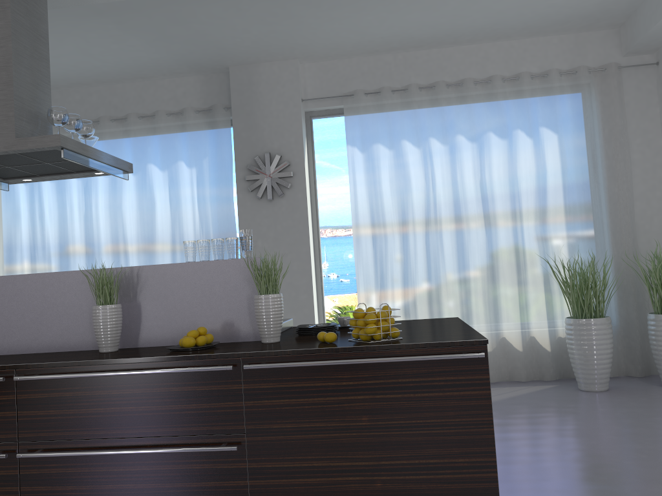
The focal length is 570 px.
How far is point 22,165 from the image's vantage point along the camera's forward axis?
378cm

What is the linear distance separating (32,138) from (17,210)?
3.63 metres

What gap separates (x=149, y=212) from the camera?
6272 mm

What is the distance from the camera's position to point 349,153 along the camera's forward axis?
6.06m

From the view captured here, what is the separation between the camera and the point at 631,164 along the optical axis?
5760mm

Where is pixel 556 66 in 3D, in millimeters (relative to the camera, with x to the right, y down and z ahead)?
(2316, -1871, 5893)

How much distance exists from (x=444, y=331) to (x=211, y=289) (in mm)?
1252

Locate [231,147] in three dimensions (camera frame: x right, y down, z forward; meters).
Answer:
(-1.07, -1.09, 6.21)

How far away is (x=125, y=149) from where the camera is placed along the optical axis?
20.9ft

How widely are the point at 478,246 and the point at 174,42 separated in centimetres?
358

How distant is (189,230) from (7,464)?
371cm

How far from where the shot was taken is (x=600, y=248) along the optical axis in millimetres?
5658

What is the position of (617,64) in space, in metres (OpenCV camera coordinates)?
(2.87, -1.83, 5.73)

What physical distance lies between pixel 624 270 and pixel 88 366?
16.5 feet

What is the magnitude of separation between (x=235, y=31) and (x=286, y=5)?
0.67 m

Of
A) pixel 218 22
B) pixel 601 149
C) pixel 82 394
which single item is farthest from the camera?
pixel 601 149

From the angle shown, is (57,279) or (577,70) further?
(577,70)

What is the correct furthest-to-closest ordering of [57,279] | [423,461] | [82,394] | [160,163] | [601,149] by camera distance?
[160,163] > [601,149] > [57,279] > [82,394] > [423,461]

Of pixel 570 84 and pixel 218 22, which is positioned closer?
pixel 218 22

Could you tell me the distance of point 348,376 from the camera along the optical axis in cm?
253

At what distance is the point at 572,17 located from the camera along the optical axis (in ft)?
18.0

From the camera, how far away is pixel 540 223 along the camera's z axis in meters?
5.75

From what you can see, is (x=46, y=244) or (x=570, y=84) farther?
(x=46, y=244)
